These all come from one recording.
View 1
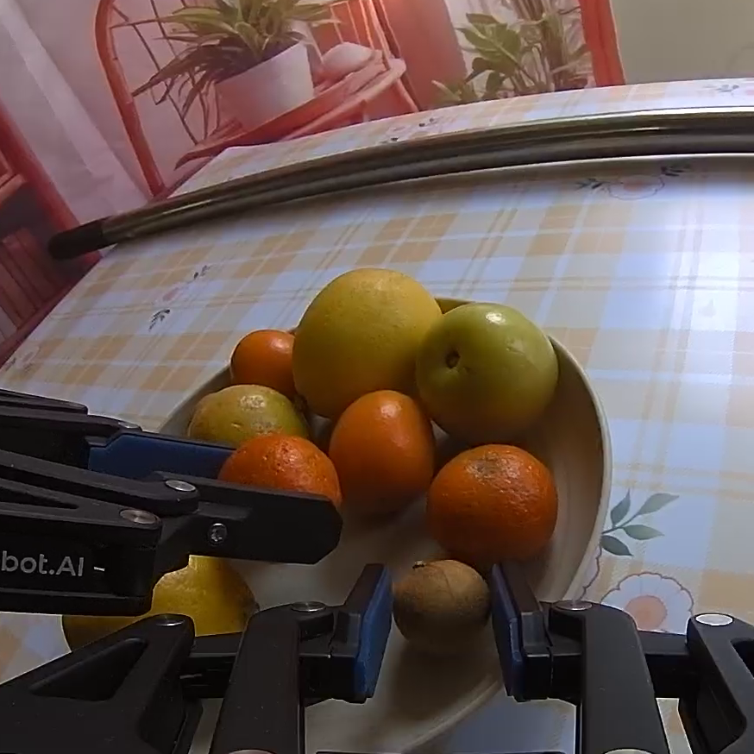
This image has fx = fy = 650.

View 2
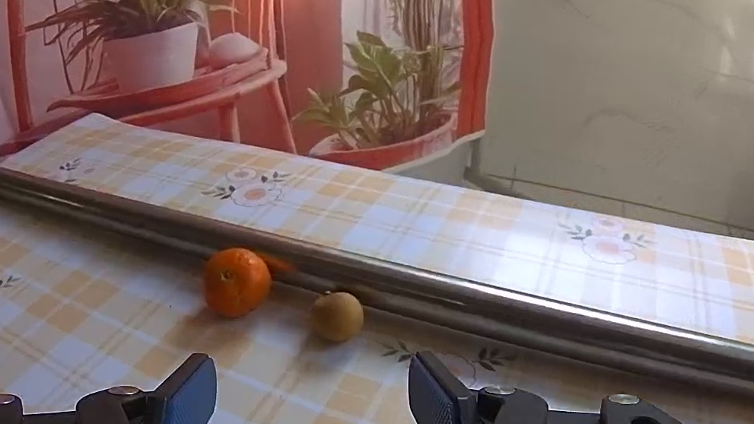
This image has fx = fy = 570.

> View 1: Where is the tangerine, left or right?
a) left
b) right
b)
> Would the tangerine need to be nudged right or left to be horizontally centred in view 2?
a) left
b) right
b)
